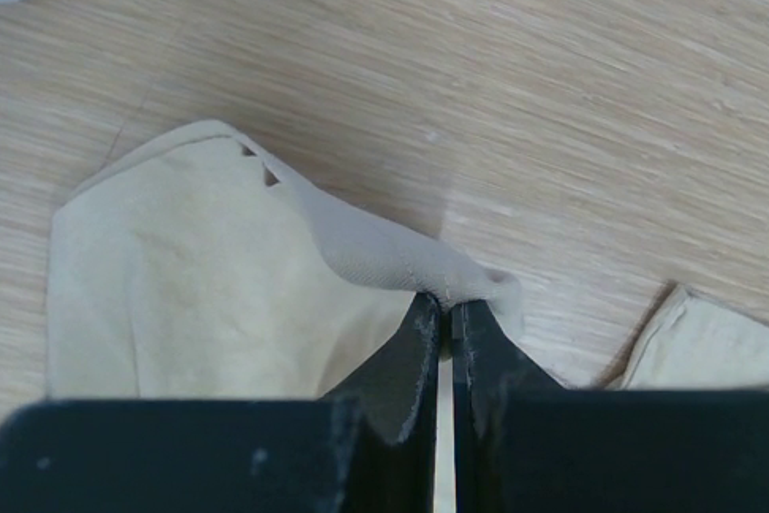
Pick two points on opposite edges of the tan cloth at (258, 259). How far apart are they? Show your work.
Real size ≈ 21.7 cm
Edges: (51, 259), (469, 259)
Size in pixels = 469 − 51 = 418 px
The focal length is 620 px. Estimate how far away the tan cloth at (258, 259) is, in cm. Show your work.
Depth = focal length × real size ÷ size in pixels = 620 × 21.7 ÷ 418 = 32.2 cm
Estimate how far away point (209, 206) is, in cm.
32.7
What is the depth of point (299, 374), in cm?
34.2
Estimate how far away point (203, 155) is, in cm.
32.1
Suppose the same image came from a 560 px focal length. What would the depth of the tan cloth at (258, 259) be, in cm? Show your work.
Depth = focal length × real size ÷ size in pixels = 560 × 21.7 ÷ 418 = 29.1 cm
